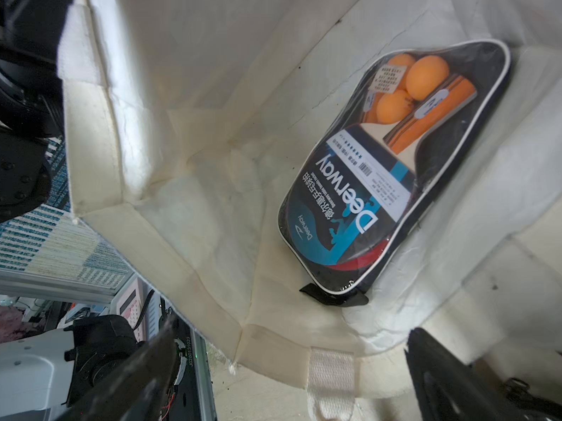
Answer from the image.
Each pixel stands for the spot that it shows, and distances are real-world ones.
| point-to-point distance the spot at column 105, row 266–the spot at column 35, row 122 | 52.6 centimeters |
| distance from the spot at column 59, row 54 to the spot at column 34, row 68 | 4.6 centimeters |
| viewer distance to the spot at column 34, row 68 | 16.1 centimeters |
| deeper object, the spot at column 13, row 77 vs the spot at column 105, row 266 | The spot at column 105, row 266 |
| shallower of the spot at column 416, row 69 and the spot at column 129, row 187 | The spot at column 129, row 187 |
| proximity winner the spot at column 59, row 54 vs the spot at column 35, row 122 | The spot at column 59, row 54 |
